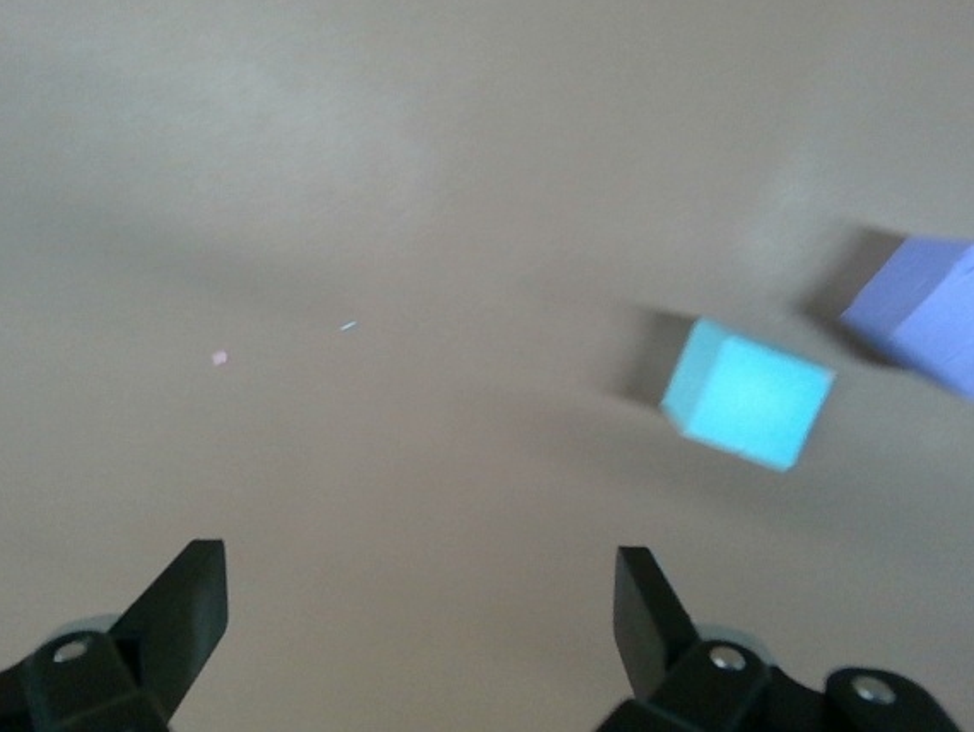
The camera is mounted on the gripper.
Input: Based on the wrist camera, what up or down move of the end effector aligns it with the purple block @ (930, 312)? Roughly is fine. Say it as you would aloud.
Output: Up by five centimetres.
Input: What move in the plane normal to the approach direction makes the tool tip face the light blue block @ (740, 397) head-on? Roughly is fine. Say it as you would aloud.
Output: Right by sixteen centimetres, up by one centimetre.
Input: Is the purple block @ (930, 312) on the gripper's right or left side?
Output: Right.
